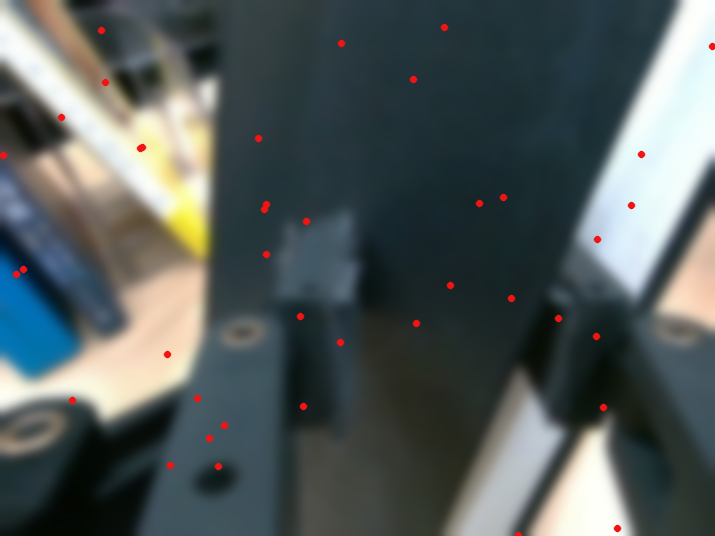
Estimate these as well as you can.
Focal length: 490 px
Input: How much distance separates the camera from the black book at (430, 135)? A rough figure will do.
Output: 8cm
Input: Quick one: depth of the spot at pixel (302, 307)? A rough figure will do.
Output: 8cm
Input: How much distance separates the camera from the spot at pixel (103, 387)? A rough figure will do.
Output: 26cm
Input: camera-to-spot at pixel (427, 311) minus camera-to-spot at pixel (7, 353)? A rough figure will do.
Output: -16cm
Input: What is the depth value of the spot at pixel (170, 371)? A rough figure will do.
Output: 26cm
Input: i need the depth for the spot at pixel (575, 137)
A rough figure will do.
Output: 6cm
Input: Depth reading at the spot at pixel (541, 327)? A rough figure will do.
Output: 8cm
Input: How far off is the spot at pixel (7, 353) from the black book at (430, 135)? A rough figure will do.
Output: 26cm
